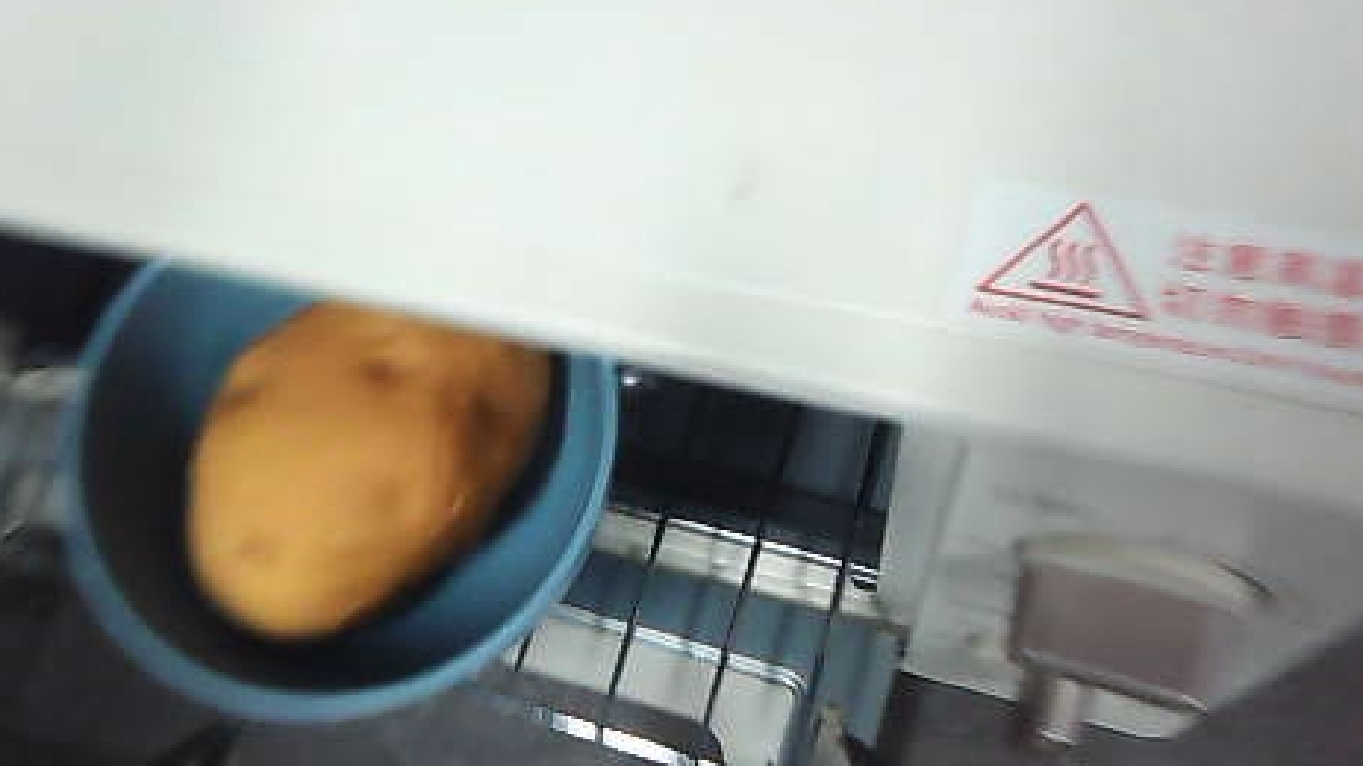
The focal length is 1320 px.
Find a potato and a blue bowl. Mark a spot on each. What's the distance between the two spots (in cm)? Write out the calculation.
Potato: at (366, 434), depth ~ 24.4 cm
Blue bowl: at (157, 357), depth ~ 29.4 cm
Difference across the image ~ 5.6 cm
Depth difference = 29.4 - 24.4 = 5.0 cm
Total distance = sqrt(difference across the image**2 + depth difference**2) = sqrt(5.6**2 + 5.0**2) = 7.5 cm
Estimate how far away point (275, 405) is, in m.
0.25
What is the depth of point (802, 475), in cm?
34.2
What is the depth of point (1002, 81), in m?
0.18
